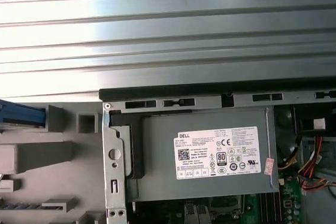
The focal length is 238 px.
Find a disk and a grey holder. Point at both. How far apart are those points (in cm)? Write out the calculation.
Disk: pixel (15, 114), depth ≈ 27.0 cm
Grey holder: pixel (48, 159), depth ≈ 29.7 cm
Difference across the image ≈ 6.1 cm
Depth difference = 29.7 − 27.0 = 2.7 cm
Total distance = √(difference across the image² + depth difference²) = √(6.1² + 2.7²) = 6.7 cm
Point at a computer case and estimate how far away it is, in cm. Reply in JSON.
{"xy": [115, 159], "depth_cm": 20.1}
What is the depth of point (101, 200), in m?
0.364
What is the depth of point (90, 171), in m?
0.365
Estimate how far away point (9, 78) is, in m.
0.373
